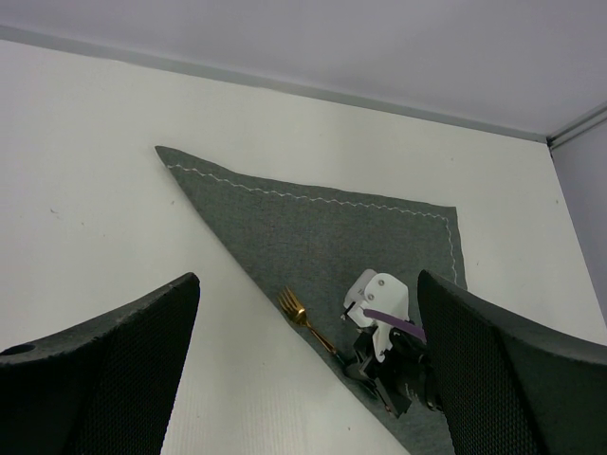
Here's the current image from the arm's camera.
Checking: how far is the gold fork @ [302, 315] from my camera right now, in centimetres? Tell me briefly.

It's 48.2 centimeters away.

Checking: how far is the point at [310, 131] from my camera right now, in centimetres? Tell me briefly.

It's 58.9 centimeters away.

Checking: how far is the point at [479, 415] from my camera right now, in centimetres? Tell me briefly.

It's 9.4 centimeters away.

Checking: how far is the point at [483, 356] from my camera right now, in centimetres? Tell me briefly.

It's 9.2 centimeters away.

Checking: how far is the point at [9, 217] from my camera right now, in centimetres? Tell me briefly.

It's 40.1 centimeters away.

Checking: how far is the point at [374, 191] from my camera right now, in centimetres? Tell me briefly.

It's 59.6 centimeters away.

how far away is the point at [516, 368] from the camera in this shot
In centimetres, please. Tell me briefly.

Its depth is about 7.7 centimeters.

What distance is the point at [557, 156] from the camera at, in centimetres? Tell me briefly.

86.9 centimeters from the camera.

